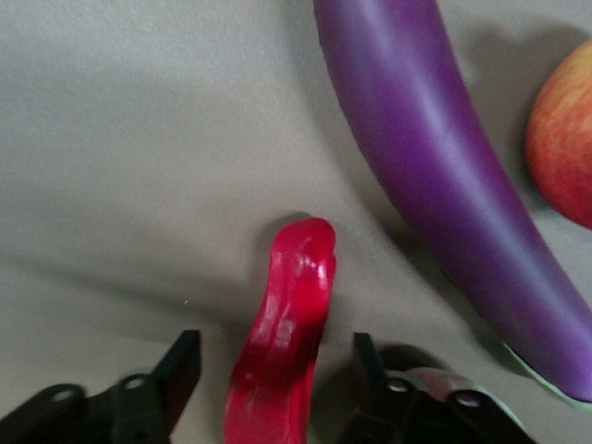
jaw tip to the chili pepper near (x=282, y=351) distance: 1 in
